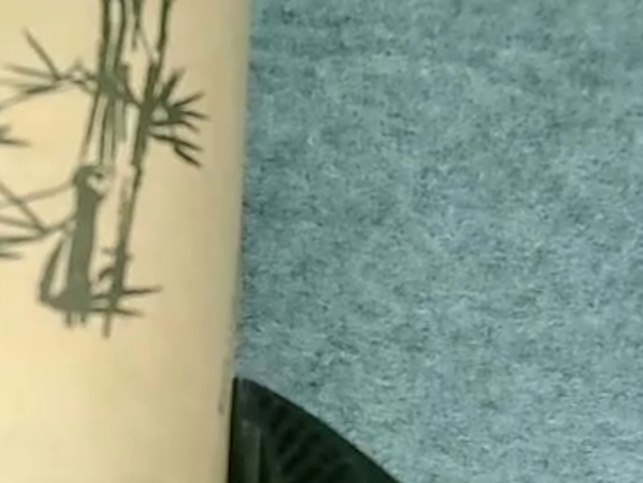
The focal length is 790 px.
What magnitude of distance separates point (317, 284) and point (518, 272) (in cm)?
5.6

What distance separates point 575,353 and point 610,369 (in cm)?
1.2

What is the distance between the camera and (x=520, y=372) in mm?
236

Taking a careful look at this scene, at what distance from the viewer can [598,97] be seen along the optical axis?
209mm

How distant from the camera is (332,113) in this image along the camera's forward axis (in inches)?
8.15

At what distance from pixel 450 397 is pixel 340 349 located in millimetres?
36

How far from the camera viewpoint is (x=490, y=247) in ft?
0.728

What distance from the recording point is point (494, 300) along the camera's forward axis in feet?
0.746

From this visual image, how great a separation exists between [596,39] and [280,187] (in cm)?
8.8

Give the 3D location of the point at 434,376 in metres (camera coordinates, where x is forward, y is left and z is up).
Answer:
(0.235, -0.033, -0.040)

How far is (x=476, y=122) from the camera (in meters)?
0.210

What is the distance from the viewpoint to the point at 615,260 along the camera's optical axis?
0.225m

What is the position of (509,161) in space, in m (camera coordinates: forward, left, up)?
(0.214, -0.050, 0.021)

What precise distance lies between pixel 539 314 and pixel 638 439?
0.054 meters

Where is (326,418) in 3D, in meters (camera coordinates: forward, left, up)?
(0.239, -0.002, -0.053)

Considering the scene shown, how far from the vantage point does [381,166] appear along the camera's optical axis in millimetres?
213

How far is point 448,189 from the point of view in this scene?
216mm

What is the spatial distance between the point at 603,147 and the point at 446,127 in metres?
0.042
